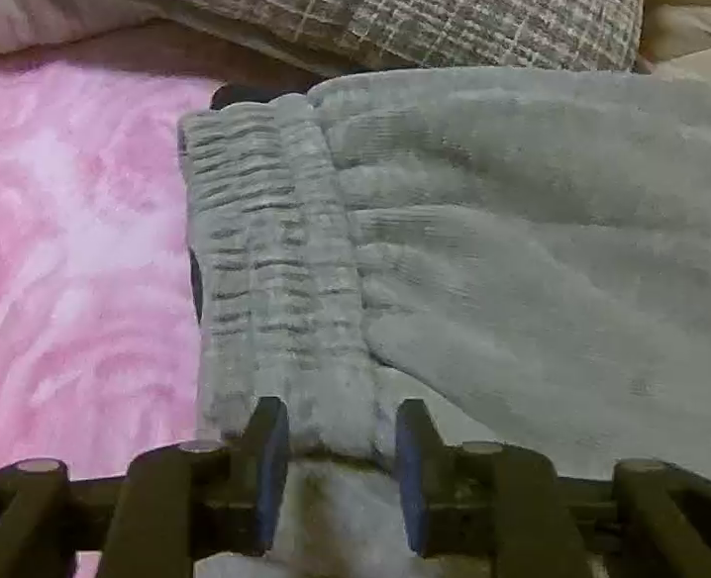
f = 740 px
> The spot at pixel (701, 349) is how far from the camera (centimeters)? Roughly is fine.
22 centimeters
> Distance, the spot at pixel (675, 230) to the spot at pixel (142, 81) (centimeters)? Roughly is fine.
26 centimeters
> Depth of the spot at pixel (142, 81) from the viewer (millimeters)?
352 millimeters
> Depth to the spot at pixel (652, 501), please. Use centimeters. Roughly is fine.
8 centimeters
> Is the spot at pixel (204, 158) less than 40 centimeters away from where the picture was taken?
Yes
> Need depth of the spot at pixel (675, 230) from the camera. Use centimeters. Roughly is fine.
24 centimeters
